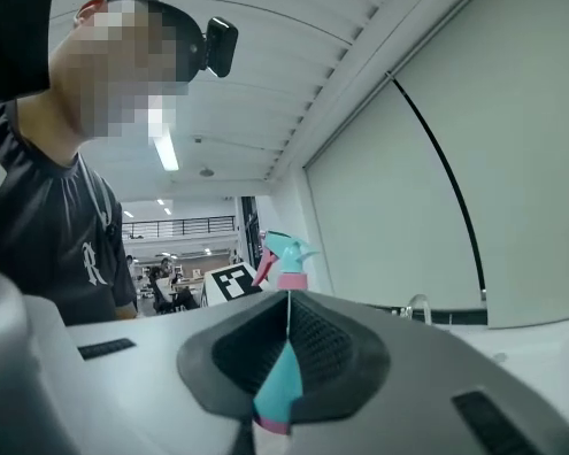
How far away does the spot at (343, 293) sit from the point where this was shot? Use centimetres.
Around 227.3 centimetres.
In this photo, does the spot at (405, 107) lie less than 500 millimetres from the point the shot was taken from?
No.
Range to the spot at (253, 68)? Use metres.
Around 1.255 metres.
